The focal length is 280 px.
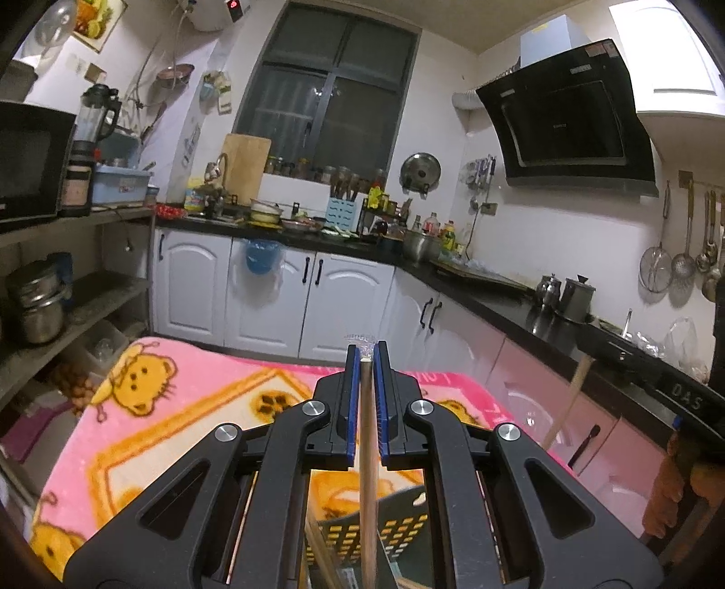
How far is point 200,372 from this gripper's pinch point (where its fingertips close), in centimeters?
44.2

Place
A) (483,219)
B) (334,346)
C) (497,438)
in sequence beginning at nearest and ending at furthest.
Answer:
1. (497,438)
2. (334,346)
3. (483,219)

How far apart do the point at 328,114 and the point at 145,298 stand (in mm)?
1674

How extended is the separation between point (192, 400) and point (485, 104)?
168.2 cm

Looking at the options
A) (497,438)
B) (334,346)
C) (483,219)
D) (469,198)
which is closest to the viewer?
(497,438)

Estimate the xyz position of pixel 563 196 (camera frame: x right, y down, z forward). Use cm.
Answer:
(95.5, -43.6, 102.4)

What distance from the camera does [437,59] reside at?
1.640 m

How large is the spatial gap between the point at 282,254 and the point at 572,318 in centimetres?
126.9

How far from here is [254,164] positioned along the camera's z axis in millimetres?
1574

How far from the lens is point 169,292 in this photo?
3.851 feet

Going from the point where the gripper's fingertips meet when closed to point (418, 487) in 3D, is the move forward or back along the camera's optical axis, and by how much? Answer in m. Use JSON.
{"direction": "forward", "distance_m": 0.025}

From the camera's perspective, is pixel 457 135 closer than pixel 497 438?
No

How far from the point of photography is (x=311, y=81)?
1.640 meters

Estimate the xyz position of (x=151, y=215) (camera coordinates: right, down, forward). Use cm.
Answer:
(-98.6, -33.9, 99.8)

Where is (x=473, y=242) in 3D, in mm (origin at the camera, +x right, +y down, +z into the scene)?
(708, -295, 1661)

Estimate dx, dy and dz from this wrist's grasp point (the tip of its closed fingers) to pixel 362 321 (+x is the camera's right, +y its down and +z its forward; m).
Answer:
(0.000, 0.136, 1.334)

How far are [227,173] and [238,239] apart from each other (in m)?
0.657

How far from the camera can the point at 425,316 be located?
3.559ft

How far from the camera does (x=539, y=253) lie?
1158 millimetres

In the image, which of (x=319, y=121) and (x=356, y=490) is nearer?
(x=356, y=490)

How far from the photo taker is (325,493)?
27.6 cm

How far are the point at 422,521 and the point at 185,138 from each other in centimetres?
191.9

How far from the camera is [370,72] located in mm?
1674

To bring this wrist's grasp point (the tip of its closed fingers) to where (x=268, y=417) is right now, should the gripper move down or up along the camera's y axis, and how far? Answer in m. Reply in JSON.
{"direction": "down", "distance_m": 0.167}

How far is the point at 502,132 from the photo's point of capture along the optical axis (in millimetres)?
1178

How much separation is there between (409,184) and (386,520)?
6.388 ft

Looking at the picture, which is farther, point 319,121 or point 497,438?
point 319,121
